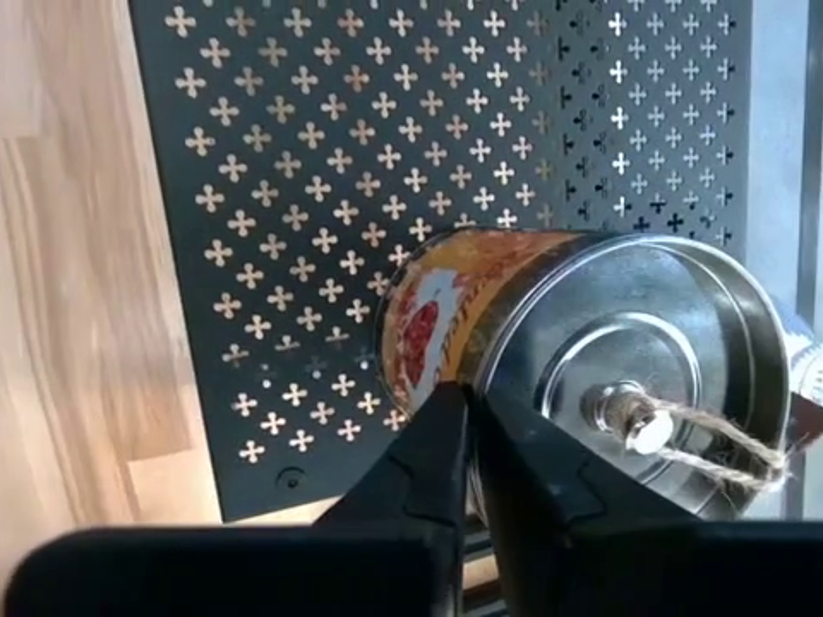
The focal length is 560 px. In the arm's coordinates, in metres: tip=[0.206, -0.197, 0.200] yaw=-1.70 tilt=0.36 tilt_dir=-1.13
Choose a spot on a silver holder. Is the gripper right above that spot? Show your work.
Silver holder: pixel (587, 350)
Spot straight below the gripper: (428, 364)
Gap right in the picture ≈ 0.025 m
Gap up in the picture ≈ 0.009 m
Picture right, in the arm's axes = (cos(yaw), sin(yaw)) = (cos(-1.70), sin(-1.70)) = (-0.129, -0.992)
Picture up, in the arm's axes = (-sin(yaw), cos(yaw)) = (0.992, -0.129)
Move = gap right * picture right + gap up * picture up = 0.025 * (-0.129, -0.992) + 0.009 * (0.992, -0.129) = (0.006, -0.026) m
New position = tip + move = (0.206, -0.197) + (0.006, -0.026) = (0.212, -0.223) m
Distance to move = sqrt(0.006^2 + (-0.026)^2) = 0.027 m
Lined up (within 0.02 m)? 0.027 >= 0.02, so no
